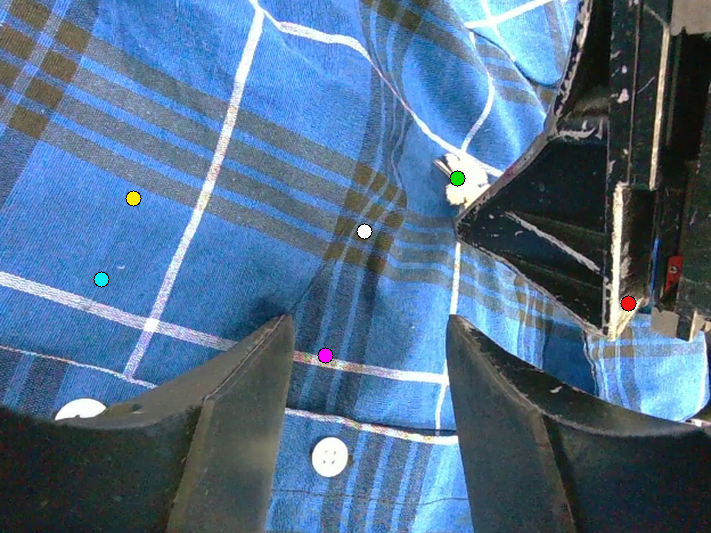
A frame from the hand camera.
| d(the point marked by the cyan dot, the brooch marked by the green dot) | 0.140 metres |
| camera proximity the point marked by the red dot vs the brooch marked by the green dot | the point marked by the red dot |
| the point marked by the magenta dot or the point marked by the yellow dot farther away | the point marked by the magenta dot |
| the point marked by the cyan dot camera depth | 0.121 metres |
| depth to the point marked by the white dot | 0.159 metres |
